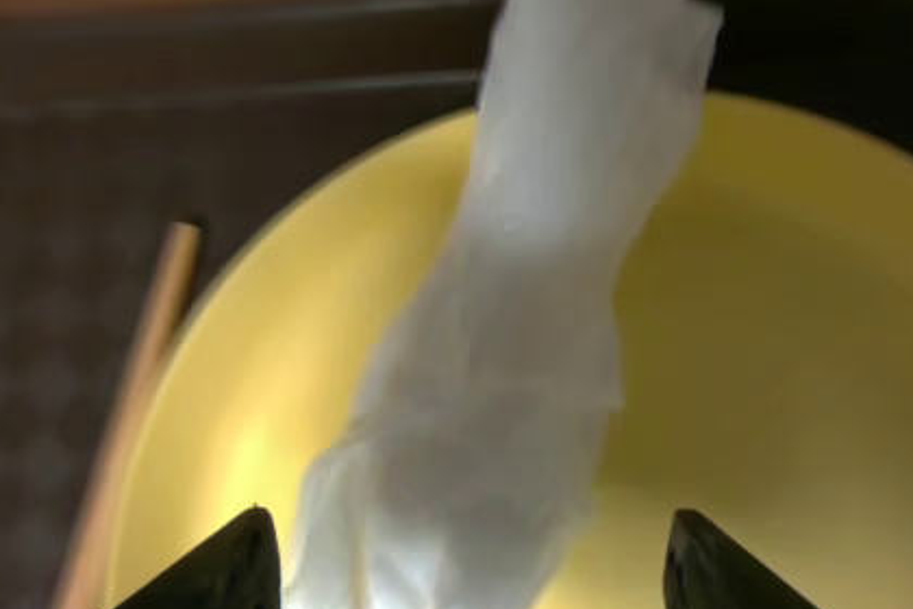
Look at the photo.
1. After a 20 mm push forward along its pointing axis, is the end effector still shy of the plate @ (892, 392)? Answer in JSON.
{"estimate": true}
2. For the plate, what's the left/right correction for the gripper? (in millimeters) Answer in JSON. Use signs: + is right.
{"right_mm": 78}
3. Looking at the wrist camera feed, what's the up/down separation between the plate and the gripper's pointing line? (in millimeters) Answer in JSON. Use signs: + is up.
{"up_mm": 5}
